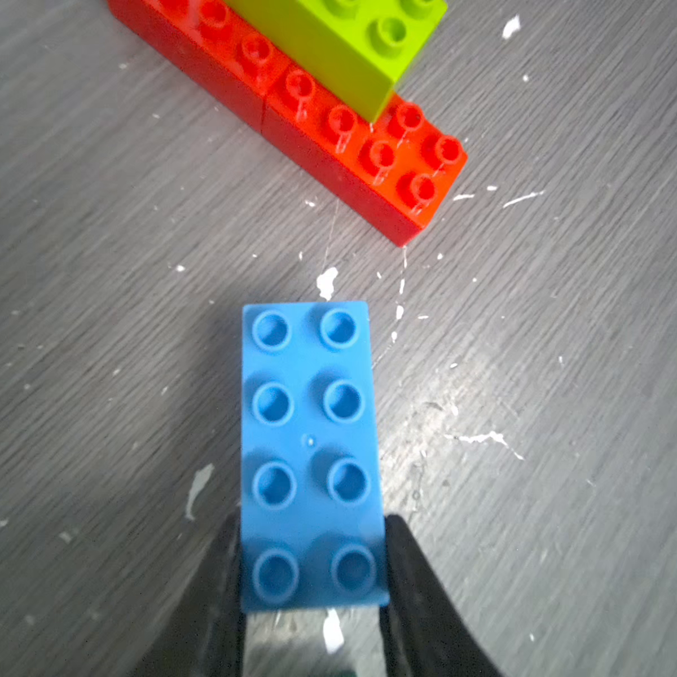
<question>How wide is the blue brick at pixel x=311, y=475 where the fingers would close on it, in centimeters? Just the number.</question>
<answer>2.9</answer>
<question>What's the depth to the lime brick at pixel x=356, y=43, in centimeters? Just the number.</question>
<answer>10.5</answer>
